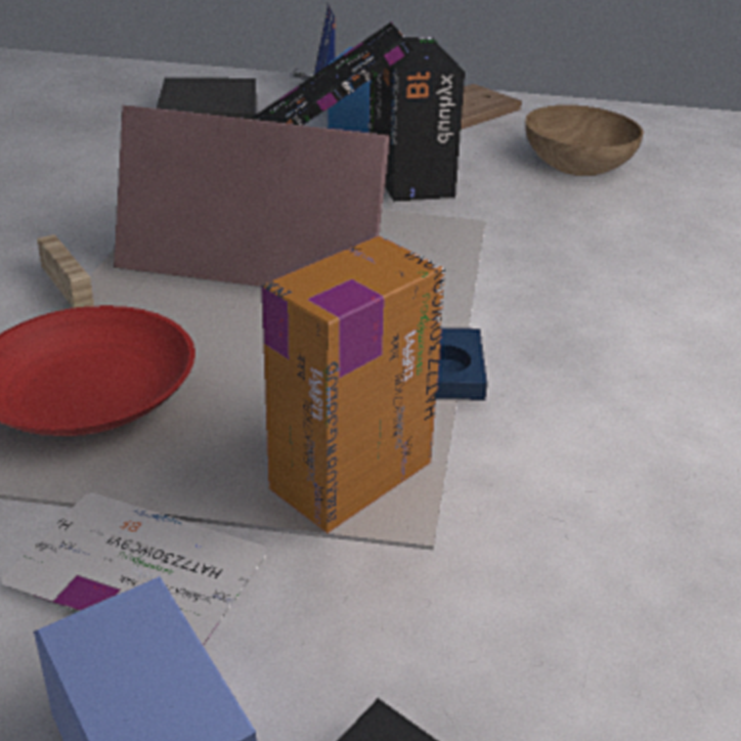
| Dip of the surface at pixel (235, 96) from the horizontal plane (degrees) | 0 |
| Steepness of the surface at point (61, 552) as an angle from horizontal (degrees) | 0 |
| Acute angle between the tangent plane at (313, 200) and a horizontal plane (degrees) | 70 |
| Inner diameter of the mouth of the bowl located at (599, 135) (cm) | 9 |
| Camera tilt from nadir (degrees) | 55 |
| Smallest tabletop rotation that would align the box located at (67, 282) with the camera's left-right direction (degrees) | 57 |
